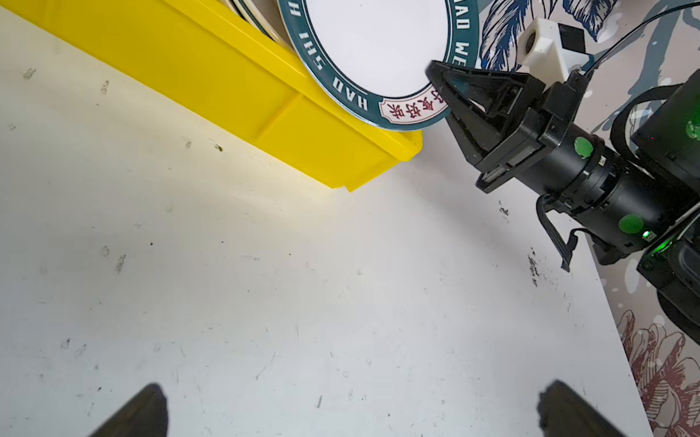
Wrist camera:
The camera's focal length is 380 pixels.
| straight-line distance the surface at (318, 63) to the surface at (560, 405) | 22.0 cm |
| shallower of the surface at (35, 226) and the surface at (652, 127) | the surface at (35, 226) |
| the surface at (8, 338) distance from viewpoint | 18.7 cm |
